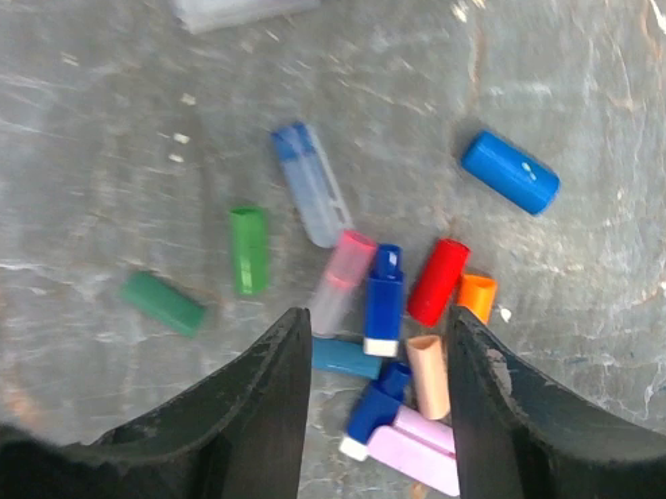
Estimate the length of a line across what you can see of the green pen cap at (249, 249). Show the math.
True span ~ 3.2 cm
Edge pixels: (248, 205), (251, 293)
Span in the image = sqrt((251 - 248)**2 + (293 - 205)**2) = 88 px
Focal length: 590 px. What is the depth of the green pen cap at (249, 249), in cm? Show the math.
Distance from the camera = focal length * true span / span in the image = 590 * 3.2 / 88 = 21.5 cm
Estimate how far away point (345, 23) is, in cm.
19.0
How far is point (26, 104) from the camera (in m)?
0.202
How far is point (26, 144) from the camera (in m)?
0.206
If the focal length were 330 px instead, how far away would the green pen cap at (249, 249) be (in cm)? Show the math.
Distance from the camera = focal length * true span / span in the image = 330 * 3.2 / 88 = 12.0 cm
